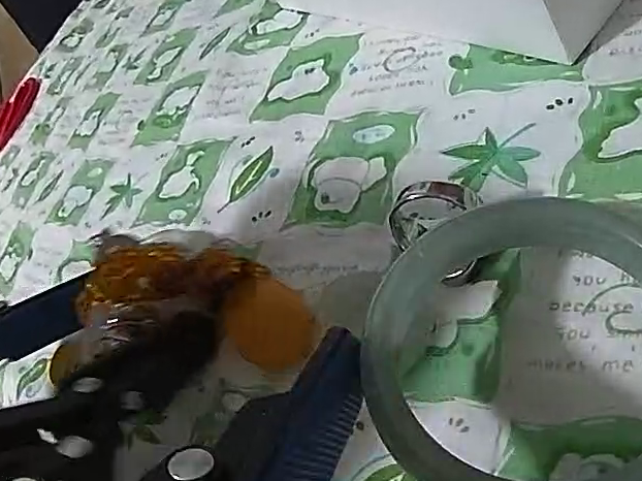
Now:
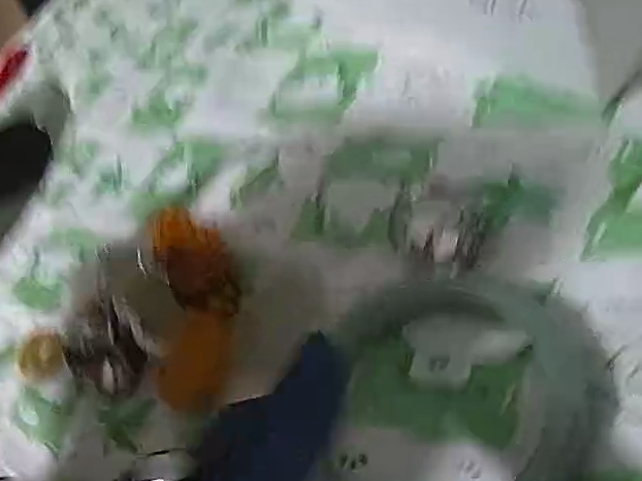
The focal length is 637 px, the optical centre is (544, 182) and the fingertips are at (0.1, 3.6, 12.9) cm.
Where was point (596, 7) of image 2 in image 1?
out of view
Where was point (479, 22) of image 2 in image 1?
out of view
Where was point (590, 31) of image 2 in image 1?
out of view
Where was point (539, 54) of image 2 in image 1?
[507, 16]
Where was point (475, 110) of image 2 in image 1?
[452, 79]
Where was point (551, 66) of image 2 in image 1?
[520, 26]
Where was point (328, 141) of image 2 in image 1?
[316, 126]
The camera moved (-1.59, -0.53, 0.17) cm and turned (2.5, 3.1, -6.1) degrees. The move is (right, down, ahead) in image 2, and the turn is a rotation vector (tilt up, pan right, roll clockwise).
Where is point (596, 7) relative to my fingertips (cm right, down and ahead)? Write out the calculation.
Same point in image 1: out of view, so can't triangulate
Depth by eye ~ 16.9 cm
Right of the camera ~ 1.4 cm
Down from the camera ~ -4.8 cm
Offset = (right, down, depth) - fingertips = (1.4, -4.8, 16.9) - (0.1, 3.6, 12.9) = (1.3, -8.4, 4.0) cm
Is that point where the fingertips would close? no
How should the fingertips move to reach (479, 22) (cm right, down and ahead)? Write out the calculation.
Same point in image 1: out of view, so can't triangulate
Depth by eye ~ 19.5 cm
Right of the camera = (x - centre x) * depth / focal length = (479 - 544) * 19.5 / 637 = -2.0 cm
Down from the camera = (y - centre y) * depth / focal length = (22 - 182) * 19.5 / 637 = -4.9 cm
Offset = (right, down, depth) - fingertips = (-2.0, -4.9, 19.5) - (0.1, 3.6, 12.9) = (-2.1, -8.5, 6.6) cm
Is that point where the fingertips would close? no
